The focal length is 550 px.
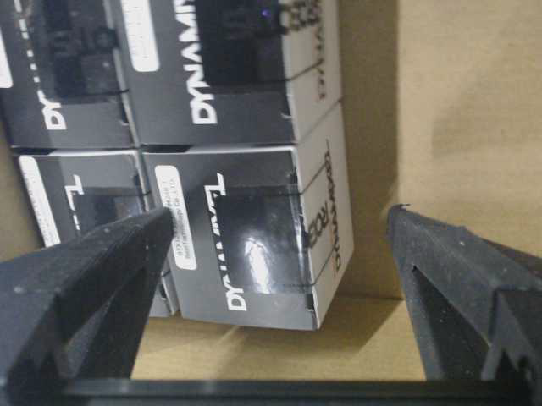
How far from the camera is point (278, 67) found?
137mm

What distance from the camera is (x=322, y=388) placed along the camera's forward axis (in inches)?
2.95

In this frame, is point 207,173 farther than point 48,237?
No

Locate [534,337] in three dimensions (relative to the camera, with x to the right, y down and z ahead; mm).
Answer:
(38, 18, 79)

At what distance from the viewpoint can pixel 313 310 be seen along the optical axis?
6.50 inches

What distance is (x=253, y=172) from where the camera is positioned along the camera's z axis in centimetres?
15.1

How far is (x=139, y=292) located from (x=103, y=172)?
0.046 metres

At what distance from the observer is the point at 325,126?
17.0 cm

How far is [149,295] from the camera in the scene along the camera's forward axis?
14.6 centimetres

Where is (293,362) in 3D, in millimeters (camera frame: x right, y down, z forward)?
(9, 52, 189)

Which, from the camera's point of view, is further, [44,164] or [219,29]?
[44,164]

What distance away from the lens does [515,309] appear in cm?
8.6

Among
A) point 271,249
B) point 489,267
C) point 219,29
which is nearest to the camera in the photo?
point 489,267

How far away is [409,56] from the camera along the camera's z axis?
6.93 inches

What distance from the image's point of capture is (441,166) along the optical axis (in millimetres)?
187

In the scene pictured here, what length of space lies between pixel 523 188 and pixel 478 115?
29 mm

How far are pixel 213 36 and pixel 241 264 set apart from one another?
6.6 cm

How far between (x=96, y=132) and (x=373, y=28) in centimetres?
9.2

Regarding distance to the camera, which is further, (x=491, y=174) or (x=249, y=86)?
(x=491, y=174)

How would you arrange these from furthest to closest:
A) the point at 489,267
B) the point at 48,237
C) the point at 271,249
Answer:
the point at 48,237, the point at 271,249, the point at 489,267

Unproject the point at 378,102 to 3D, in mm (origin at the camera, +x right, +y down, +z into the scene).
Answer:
(37, -36, 186)

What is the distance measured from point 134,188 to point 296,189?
0.168 feet

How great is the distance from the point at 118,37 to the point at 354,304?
0.130 metres
